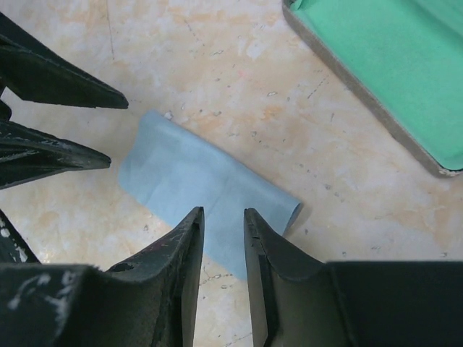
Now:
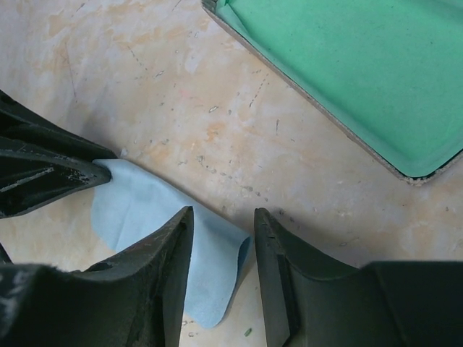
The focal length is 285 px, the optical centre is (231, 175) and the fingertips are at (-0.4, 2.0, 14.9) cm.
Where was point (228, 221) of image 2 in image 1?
[278, 189]
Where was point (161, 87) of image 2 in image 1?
[218, 64]
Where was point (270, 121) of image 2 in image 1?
[326, 113]
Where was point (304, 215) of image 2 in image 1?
[348, 191]
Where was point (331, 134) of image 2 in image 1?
[379, 132]
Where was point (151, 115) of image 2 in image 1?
[204, 87]
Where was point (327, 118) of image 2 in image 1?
[377, 119]
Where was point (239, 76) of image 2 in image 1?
[301, 72]
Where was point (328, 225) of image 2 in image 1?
[367, 202]
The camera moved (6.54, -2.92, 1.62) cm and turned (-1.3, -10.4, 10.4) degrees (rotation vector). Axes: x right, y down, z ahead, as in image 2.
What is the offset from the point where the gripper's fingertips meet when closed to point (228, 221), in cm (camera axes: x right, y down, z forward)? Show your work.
In image 1: (278, 189)
Lens distortion: small
Without the rotation = (278, 189) rotated by (1.3, 10.4, -10.4) degrees = (334, 169)
Disparity in x = 334 - 228 = 106 px
Pixels from centre = 334 - 231 = 103 px
Depth = (focal length · move right - pixels from centre · move ahead) / disparity = (285 · 6.54 - 103 · 1.62) / 106 = (1863.9 - 166.86) / 106 = 1697.04 / 106 = 16.0 cm
Right of the camera = (x - centre x) · depth / focal length = (228 - 231) · 16.0 / 285 = -0.2 cm
Down from the camera = (y - centre y) · depth / focal length = (221 - 175) · 16.0 / 285 = 2.6 cm
Offset = (right, down, depth) - fingertips = (-0.2, 2.6, 16.0) - (-0.4, 2.0, 14.9) = (0.2, 0.6, 1.1) cm
Between the fingers? maybe
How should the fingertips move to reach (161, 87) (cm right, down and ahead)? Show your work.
In image 1: (218, 64)
Lens distortion: small
Without the rotation = (218, 64) rotated by (1.3, 10.4, -10.4) degrees = (249, 56)
Disparity in x = 249 - 161 = 88 px
Pixels from centre = 249 - 231 = 18 px
Depth = (focal length · move right - pixels from centre · move ahead) / disparity = (285 · 6.54 - 18 · 1.62) / 88 = (1863.9 - 29.16) / 88 = 1834.74 / 88 = 20.8 cm
Right of the camera = (x - centre x) · depth / focal length = (161 - 231) · 20.8 / 285 = -5.1 cm
Down from the camera = (y - centre y) · depth / focal length = (87 - 175) · 20.8 / 285 = -6.4 cm
Offset = (right, down, depth) - fingertips = (-5.1, -6.4, 20.8) - (-0.4, 2.0, 14.9) = (-4.7, -8.4, 5.9) cm
Between the fingers? no
